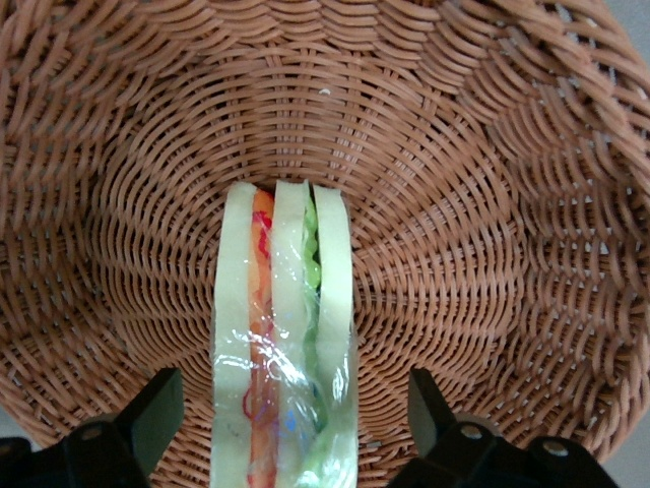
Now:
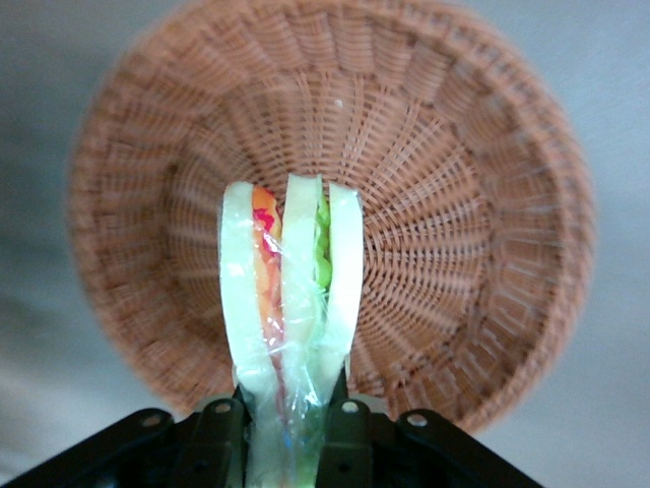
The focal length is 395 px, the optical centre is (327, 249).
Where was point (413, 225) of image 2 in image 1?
[426, 259]
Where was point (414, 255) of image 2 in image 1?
[426, 299]
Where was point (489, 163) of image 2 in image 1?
[531, 178]
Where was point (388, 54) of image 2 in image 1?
[398, 22]
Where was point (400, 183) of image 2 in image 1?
[410, 205]
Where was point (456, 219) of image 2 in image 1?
[483, 251]
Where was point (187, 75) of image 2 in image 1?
[103, 47]
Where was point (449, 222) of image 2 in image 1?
[474, 255]
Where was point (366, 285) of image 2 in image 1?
[360, 334]
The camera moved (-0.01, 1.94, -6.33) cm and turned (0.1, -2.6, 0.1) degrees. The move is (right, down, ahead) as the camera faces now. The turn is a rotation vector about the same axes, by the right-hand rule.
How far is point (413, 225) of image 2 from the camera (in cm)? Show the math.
Match in image 1: (426, 259)
Lens distortion: small
With the camera's turn undone = (426, 259) rotated by (-0.1, 2.6, -0.1) degrees = (445, 260)
Shift in y = 260 - 225 = 35 px
Pixels from centre = 260 - 249 = 11 px
Depth = (focal length * move down - pixels from centre * move ahead) / shift = (395 * 1.94 - 11 * (-6.33)) / 35 = (766.3 - (-69.63)) / 35 = 835.93 / 35 = 23.9 cm
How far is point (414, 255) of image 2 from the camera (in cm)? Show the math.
Match in image 1: (426, 299)
Lens distortion: small
With the camera's turn undone = (426, 299) rotated by (-0.1, 2.6, -0.1) degrees = (445, 300)
Shift in y = 300 - 255 = 45 px
Pixels from centre = 300 - 249 = 51 px
Depth = (focal length * move down - pixels from centre * move ahead) / shift = (395 * 1.94 - 51 * (-6.33)) / 45 = (766.3 - (-322.83)) / 45 = 1089.13 / 45 = 24.2 cm
